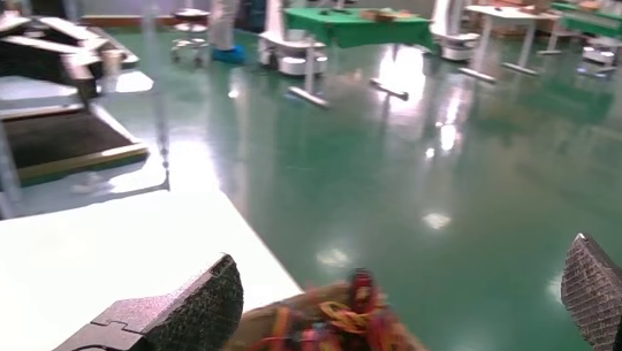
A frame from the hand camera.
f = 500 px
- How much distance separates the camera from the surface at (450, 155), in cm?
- 313.9 centimetres
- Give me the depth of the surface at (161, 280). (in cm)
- 97.6 centimetres
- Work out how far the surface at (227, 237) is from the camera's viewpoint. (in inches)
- 43.9 inches
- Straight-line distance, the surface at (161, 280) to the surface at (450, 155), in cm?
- 248.1 centimetres
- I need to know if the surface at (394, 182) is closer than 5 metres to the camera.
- yes
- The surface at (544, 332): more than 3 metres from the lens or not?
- no
